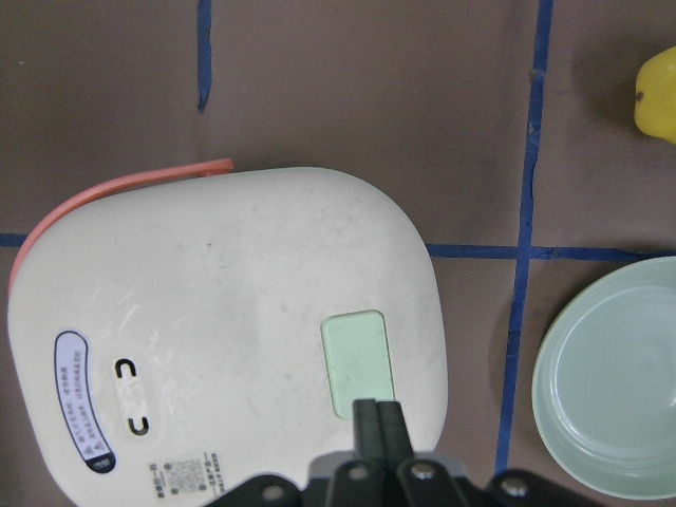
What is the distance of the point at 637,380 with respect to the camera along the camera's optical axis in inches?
15.33

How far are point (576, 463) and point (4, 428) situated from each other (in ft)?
1.54

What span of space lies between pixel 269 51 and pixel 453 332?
0.837ft

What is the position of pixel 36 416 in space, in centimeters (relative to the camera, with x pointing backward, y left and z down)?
(-20.5, 13.0, 7.0)

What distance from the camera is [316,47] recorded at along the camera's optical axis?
353mm

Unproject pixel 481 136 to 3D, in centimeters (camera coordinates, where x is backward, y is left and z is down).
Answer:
(-36.4, -10.2, -8.5)

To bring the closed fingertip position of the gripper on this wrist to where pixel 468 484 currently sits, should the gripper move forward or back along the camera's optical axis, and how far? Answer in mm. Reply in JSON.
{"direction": "back", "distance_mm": 42}

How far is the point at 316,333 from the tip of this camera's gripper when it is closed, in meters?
0.05

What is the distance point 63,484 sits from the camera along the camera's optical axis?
0.21 m

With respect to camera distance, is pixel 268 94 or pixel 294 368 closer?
pixel 294 368

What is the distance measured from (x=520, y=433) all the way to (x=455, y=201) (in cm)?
20.3

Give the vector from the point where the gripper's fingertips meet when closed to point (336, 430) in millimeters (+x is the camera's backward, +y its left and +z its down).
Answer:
(-46, 14, 16)

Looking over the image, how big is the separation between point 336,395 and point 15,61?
1.127ft

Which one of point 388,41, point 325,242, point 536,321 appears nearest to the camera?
point 325,242

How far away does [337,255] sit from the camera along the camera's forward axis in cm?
19.5

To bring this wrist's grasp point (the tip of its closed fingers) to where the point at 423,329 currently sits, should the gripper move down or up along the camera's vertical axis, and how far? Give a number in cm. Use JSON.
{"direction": "up", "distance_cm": 2.7}

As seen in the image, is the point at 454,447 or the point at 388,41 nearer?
the point at 388,41

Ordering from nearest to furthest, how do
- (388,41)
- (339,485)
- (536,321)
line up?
(339,485)
(388,41)
(536,321)

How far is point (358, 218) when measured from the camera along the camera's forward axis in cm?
19.6

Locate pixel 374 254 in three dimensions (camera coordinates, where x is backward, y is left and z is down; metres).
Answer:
(-0.197, -0.012, 0.002)

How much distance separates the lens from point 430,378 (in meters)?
0.21

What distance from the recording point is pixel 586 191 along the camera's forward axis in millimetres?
371

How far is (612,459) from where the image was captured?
0.40 meters

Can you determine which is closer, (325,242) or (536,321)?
(325,242)

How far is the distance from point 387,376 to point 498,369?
225 millimetres

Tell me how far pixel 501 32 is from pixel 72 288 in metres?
0.32

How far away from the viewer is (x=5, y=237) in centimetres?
37.4
